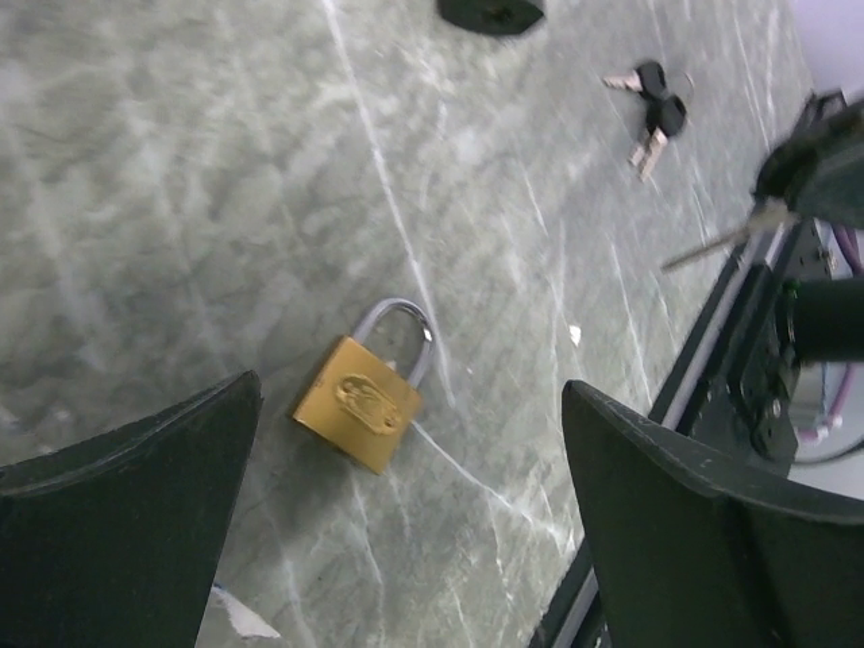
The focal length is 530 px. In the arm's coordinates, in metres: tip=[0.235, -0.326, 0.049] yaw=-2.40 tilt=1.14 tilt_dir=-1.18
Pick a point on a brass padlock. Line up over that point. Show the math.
Brass padlock: pixel (361, 405)
Spot straight below the gripper: (364, 391)
Offset right in the image ≈ -0.001 m
Offset up in the image ≈ -0.004 m
Image right, in the arm's axes = (cos(yaw), sin(yaw)) = (cos(-2.40), sin(-2.40)) = (-0.737, -0.675)
Image up, in the arm's axes = (-sin(yaw), cos(yaw)) = (0.675, -0.737)
Move = offset right × image right + offset up × image up = -0.001 × (-0.737, -0.675) + (-0.004) × (0.675, -0.737) = (-0.002, 0.004) m
Target = tip + move = (0.235, -0.326) + (-0.002, 0.004) = (0.233, -0.322) m
Distance to move = √((-0.002)² + 0.004²) = 0.004 m
Lined up before the move (within 0.02 m)? 0.004 < 0.02, so yes
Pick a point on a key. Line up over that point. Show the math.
Key: pixel (645, 80)
Spot straight below the gripper: (364, 391)
Offset right in the image ≈ 0.176 m
Offset up in the image ≈ 0.178 m
Image right, in the arm's axes = (cos(yaw), sin(yaw)) = (cos(-2.40), sin(-2.40)) = (-0.737, -0.675)
Image up, in the arm's axes = (-sin(yaw), cos(yaw)) = (0.675, -0.737)
Move = offset right × image right + offset up × image up = 0.176 × (-0.737, -0.675) + 0.178 × (0.675, -0.737) = (-0.010, -0.250) m
Target = tip + move = (0.235, -0.326) + (-0.010, -0.250) = (0.225, -0.576) m
Distance to move = √((-0.010)² + (-0.250)²) = 0.250 m
Lined up before the move (within 0.02 m)? 0.250 ≥ 0.02, so no
